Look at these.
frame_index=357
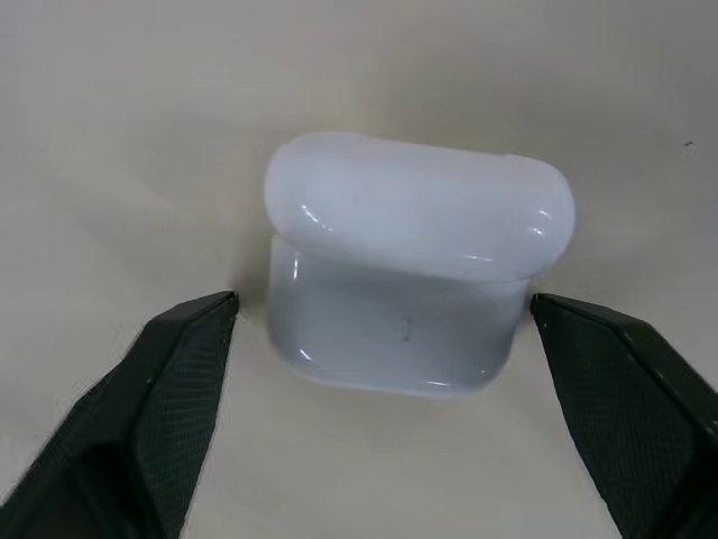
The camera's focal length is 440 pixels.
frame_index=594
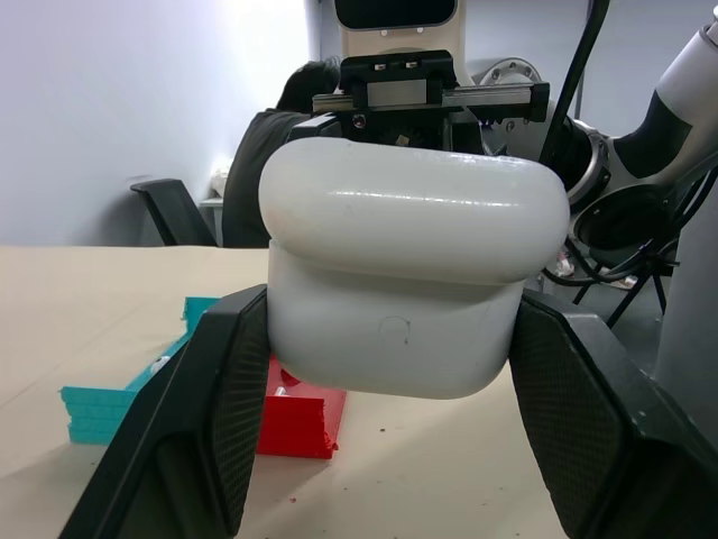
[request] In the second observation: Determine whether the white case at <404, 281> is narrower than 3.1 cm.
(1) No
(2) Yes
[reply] (1)
